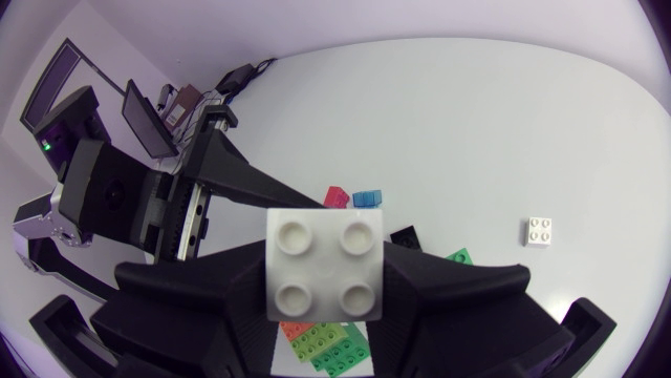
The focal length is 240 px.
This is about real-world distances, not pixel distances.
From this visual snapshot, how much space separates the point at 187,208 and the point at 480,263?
29.1cm

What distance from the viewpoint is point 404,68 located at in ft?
1.51

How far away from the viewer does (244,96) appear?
2.884 ft

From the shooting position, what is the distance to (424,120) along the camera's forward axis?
36.8cm

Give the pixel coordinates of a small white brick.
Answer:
(541, 231)

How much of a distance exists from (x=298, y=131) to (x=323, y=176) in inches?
6.49

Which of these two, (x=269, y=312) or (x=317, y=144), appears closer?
(x=269, y=312)

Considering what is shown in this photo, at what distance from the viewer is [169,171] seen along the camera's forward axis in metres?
0.99

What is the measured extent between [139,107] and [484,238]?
110.1 centimetres

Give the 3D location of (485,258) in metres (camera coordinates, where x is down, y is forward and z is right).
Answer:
(0.095, 0.221, 0.185)

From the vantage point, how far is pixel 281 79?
0.76 m

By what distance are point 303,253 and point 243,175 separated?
0.206 ft

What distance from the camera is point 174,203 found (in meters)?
0.12

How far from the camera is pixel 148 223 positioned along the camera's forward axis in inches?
4.02

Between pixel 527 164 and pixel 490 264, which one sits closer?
pixel 490 264

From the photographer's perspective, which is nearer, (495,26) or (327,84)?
(495,26)

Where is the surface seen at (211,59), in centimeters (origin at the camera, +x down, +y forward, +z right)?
(-72.4, 122.0, -71.1)

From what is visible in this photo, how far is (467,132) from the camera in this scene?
0.31 meters
